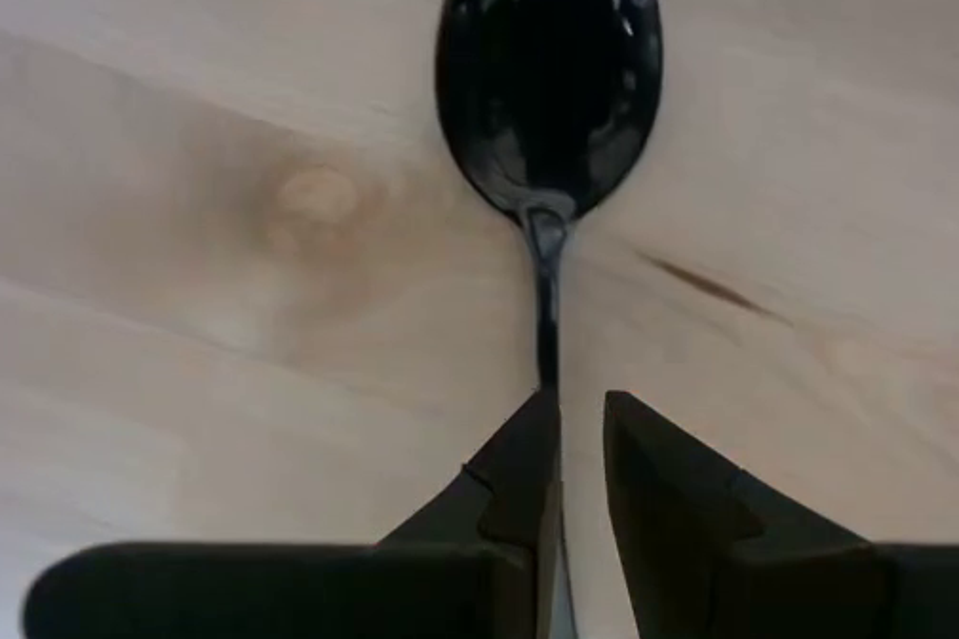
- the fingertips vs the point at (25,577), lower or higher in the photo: Higher.
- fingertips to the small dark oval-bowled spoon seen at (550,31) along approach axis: 22 mm.
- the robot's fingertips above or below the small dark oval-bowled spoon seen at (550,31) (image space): Below.
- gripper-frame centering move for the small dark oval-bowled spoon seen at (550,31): Left: 3 mm, up: 65 mm.
